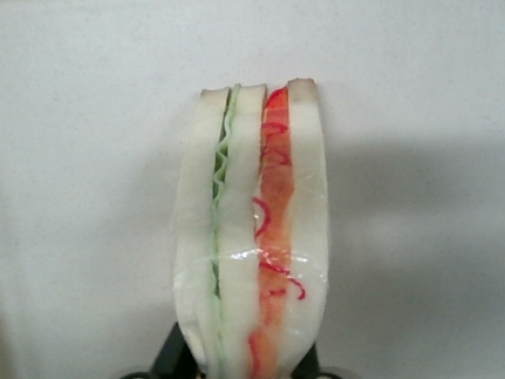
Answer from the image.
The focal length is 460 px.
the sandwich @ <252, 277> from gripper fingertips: 48 mm
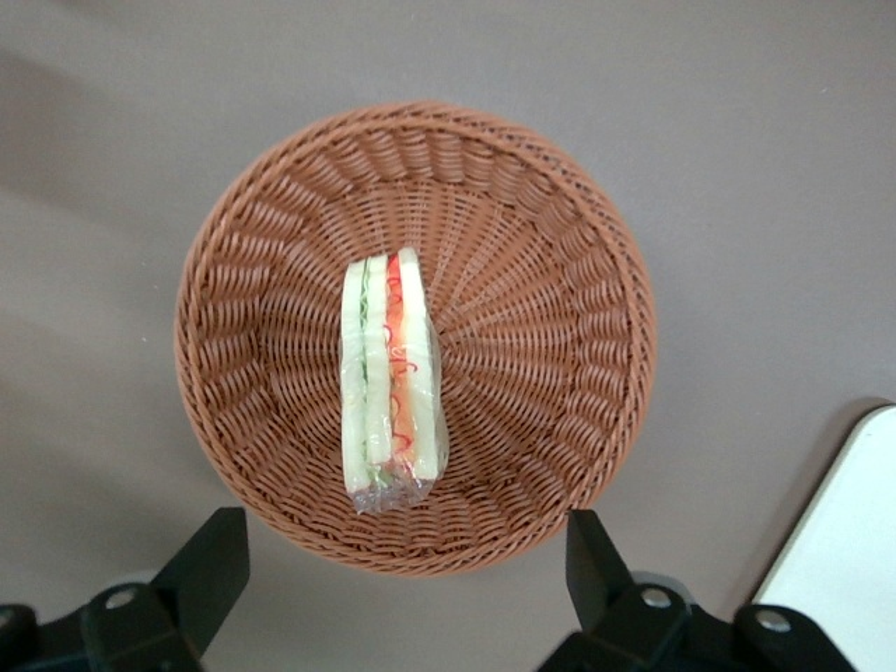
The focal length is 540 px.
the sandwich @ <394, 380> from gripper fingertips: 128 mm
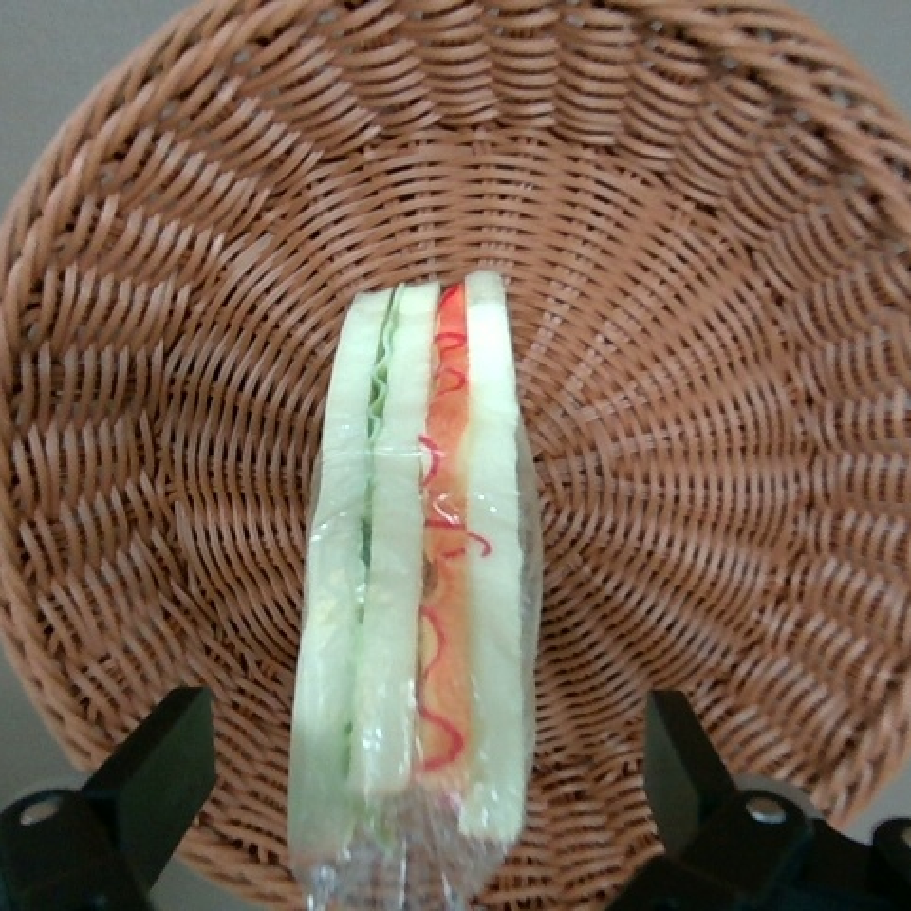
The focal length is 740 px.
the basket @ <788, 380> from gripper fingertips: 156 mm
